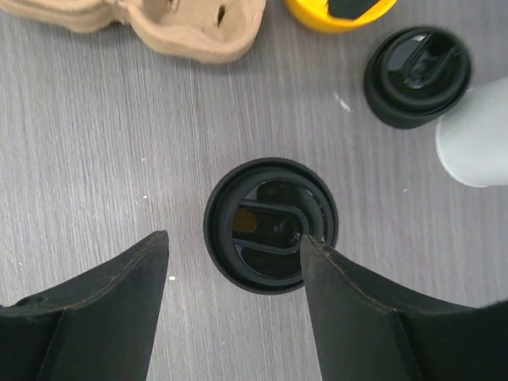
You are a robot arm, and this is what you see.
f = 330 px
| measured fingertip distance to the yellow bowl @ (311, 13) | 21.6 centimetres |
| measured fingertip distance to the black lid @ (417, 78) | 25.6 centimetres |
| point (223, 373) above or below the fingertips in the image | below |
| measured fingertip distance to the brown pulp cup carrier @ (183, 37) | 17.5 centimetres |
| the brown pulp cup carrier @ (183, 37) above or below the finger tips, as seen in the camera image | above |
